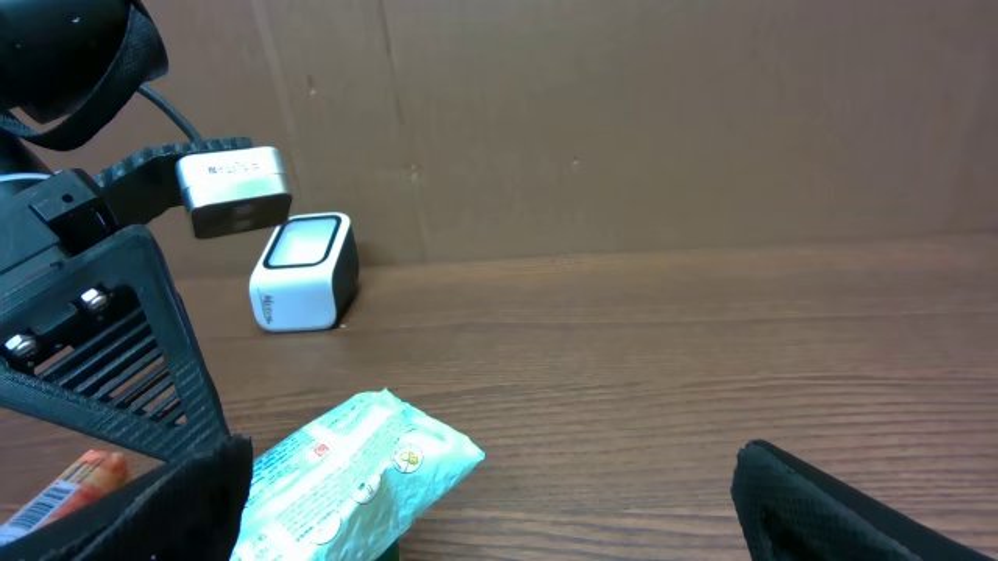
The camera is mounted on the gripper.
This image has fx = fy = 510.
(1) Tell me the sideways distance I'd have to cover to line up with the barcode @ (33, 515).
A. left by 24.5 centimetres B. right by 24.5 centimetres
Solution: A.
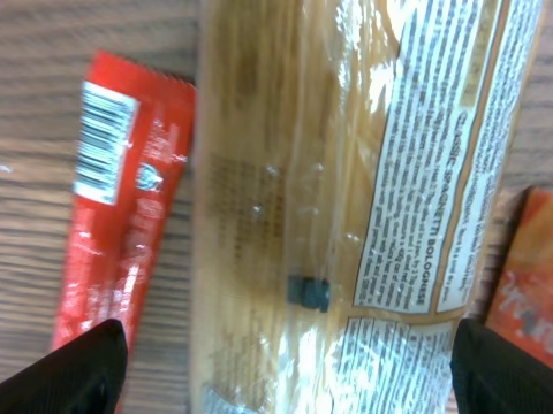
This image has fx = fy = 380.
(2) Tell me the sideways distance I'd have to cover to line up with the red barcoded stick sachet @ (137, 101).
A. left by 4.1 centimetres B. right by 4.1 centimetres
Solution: A.
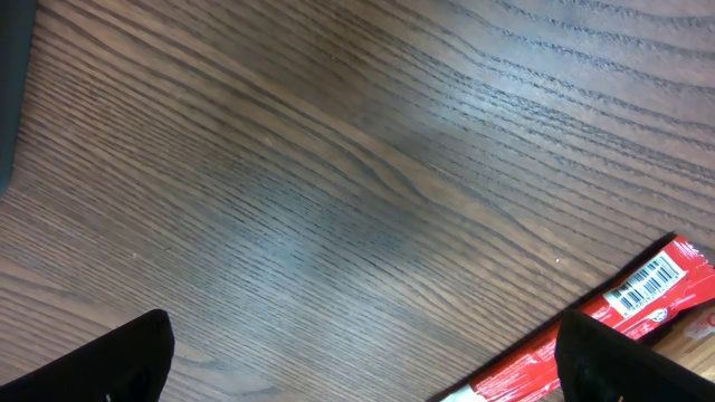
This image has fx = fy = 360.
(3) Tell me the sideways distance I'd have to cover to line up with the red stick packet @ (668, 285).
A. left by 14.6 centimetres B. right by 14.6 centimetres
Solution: B.
